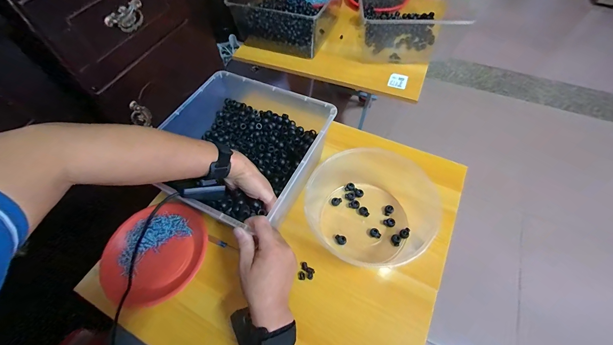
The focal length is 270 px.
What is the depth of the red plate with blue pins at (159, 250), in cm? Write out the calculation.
Edge pixels: (102, 253), (205, 253)
Physical size: about 20.2 cm
Apparent size = 205 - 102 = 103 px
Distance from the camera = focal length * physical size / apparent size = 270 * 20.2 / 103 = 53.0 cm
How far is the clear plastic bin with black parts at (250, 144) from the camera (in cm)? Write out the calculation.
Edge pixels: (158, 126), (306, 182)
Physical size: about 32.8 cm
Apparent size = sqrt((306 - 158)^2 + (182 - 126)^2) = 158 px
Distance from the camera = focal length * physical size / apparent size = 270 * 32.8 / 158 = 56.1 cm
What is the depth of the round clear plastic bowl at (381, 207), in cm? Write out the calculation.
Edge pixels: (304, 207), (442, 207)
Physical size: about 27.5 cm
Apparent size = 442 - 304 = 138 px
Distance from the camera = focal length * physical size / apparent size = 270 * 27.5 / 138 = 53.8 cm
